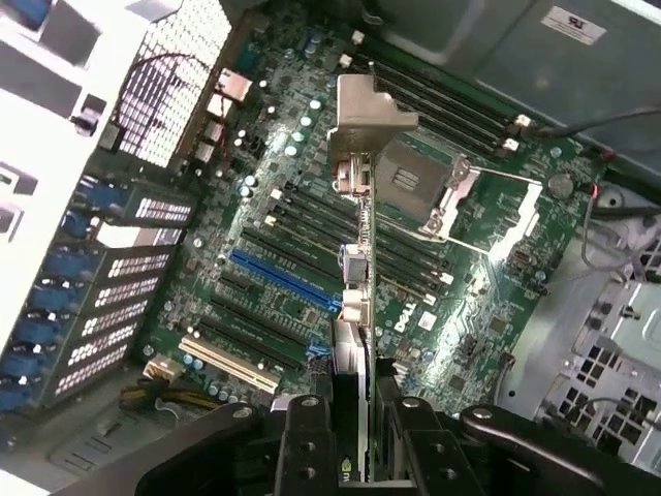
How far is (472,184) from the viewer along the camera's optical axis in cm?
31.5

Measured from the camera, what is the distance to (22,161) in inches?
13.69

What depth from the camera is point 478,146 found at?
322 mm

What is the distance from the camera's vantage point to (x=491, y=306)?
1.093 feet

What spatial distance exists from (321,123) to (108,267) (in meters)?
0.190

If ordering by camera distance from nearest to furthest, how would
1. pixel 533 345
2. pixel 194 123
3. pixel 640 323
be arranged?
pixel 640 323, pixel 194 123, pixel 533 345

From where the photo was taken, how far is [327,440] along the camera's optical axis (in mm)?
86

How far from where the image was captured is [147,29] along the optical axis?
7.12 inches

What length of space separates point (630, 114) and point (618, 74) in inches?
1.10

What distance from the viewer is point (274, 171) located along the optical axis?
0.328 meters

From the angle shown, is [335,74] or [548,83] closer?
[548,83]

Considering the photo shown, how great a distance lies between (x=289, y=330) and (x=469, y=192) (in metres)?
0.185

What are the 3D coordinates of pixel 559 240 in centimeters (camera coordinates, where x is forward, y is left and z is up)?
(33.1, -18.8, 1.0)

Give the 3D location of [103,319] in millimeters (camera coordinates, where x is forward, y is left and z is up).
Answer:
(263, 147, -44)

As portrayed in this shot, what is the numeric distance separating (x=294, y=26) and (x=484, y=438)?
33.0 cm

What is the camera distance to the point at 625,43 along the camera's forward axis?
210mm

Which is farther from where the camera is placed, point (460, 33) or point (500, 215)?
point (500, 215)
